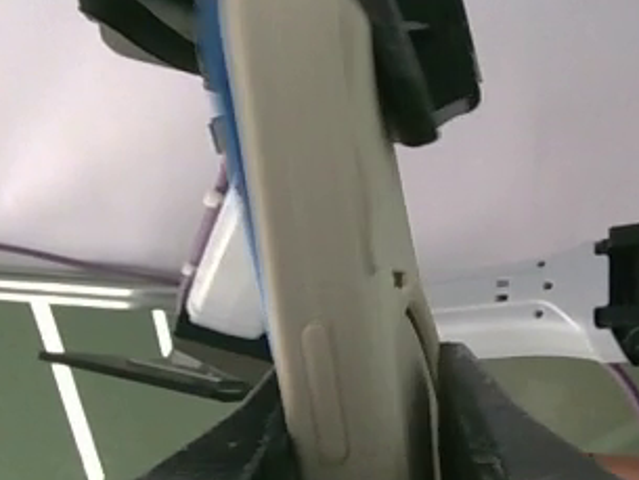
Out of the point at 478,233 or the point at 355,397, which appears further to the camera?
the point at 478,233

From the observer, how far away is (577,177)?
0.793 m

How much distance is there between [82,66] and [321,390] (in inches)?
31.18

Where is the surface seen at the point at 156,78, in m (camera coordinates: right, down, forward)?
(-0.158, -0.158, 0.821)

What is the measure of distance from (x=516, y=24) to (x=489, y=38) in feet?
0.091

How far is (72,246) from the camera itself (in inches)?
38.71

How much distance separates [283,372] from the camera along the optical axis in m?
0.102

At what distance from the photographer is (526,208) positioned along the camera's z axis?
2.711ft

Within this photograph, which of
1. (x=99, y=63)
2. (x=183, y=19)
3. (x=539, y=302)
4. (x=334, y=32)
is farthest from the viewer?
(x=99, y=63)

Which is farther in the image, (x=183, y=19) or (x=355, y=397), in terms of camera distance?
(x=183, y=19)

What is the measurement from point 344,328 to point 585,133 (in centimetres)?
71.7

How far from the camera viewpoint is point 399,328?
111 mm

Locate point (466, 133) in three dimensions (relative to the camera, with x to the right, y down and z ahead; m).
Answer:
(0.144, -0.104, 0.795)

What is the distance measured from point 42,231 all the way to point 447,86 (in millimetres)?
836

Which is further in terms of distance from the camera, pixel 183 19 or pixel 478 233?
pixel 478 233

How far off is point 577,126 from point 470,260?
19.2 cm

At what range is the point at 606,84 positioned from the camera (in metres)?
0.733

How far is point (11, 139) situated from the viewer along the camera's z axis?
35.76 inches

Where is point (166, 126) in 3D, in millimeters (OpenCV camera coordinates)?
(-154, -115, 854)

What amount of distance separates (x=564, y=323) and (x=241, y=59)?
0.412 m

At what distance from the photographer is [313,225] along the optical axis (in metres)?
0.100

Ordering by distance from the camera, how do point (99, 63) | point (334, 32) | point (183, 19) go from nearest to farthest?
point (334, 32), point (183, 19), point (99, 63)

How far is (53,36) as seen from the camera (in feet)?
2.699
